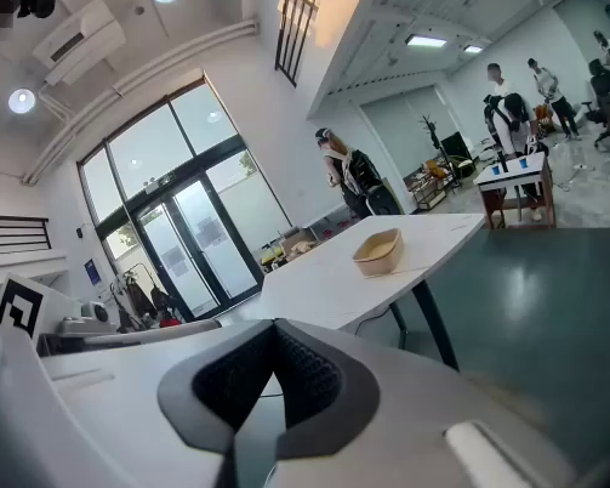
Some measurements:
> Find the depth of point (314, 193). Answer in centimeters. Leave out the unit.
327.4
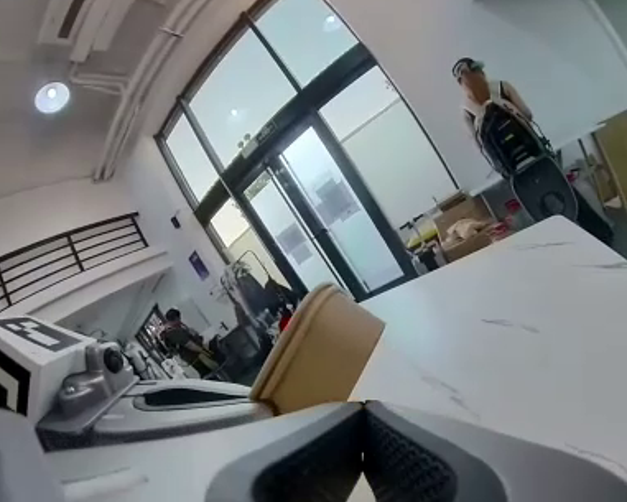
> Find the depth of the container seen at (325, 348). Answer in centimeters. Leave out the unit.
14.4
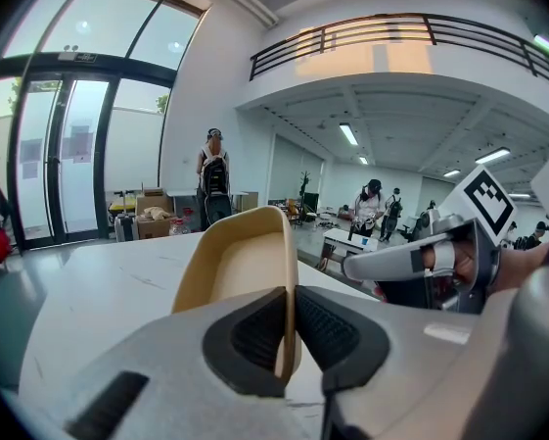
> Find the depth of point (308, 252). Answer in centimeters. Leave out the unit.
279.0
